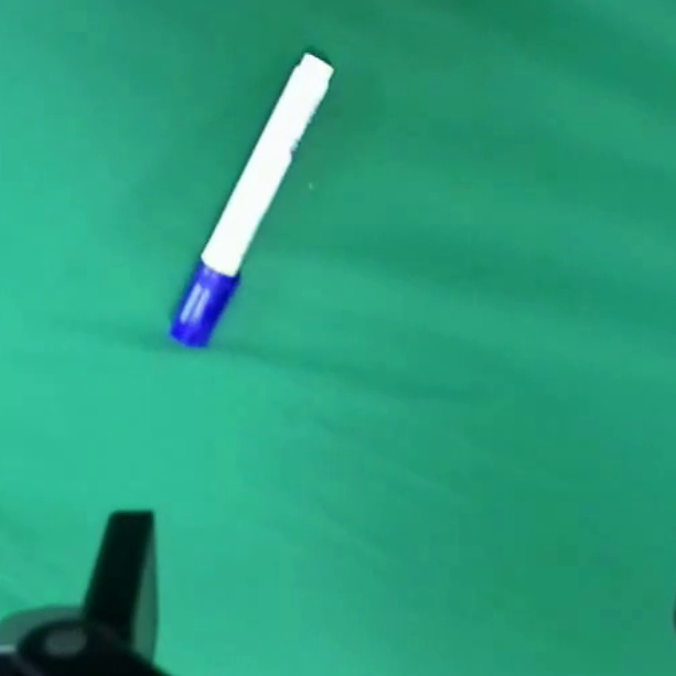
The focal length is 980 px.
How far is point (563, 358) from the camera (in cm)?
46.7
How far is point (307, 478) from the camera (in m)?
0.480
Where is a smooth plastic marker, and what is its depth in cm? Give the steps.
Position in the image: (210, 291)
Endpoints: (185, 343), (316, 58)
Size in pixels = √((316 − 185)² + (343 − 58)²) = 314 px
True size ≈ 13.2 cm
Distance = focal length × true size / size in pixels = 980 × 13.2 / 314 = 41.2 cm
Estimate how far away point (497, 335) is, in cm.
46.0
